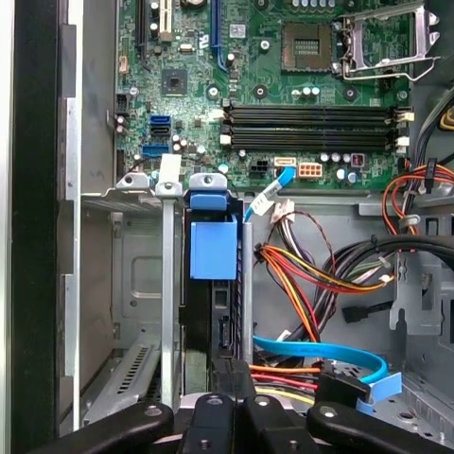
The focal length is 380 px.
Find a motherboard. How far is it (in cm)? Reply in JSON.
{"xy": [229, 85], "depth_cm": 30.9}
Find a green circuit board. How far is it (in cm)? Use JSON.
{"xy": [184, 59], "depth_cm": 30.9}
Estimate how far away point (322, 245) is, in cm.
32.0
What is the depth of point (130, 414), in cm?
10.4
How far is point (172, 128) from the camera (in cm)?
30.9
